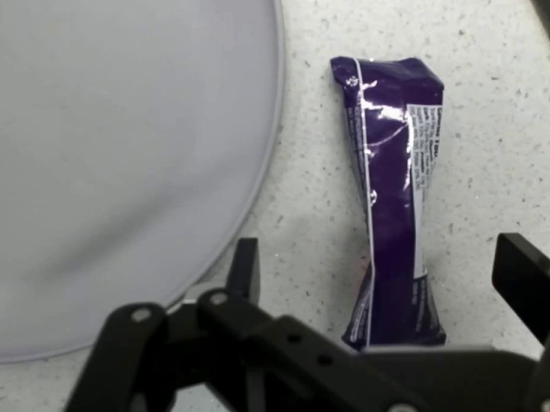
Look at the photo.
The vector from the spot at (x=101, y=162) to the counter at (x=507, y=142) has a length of 0.181 m.
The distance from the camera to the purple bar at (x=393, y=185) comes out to 0.171 m.
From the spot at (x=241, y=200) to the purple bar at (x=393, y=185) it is 0.064 m.
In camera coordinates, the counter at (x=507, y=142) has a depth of 0.195 m.
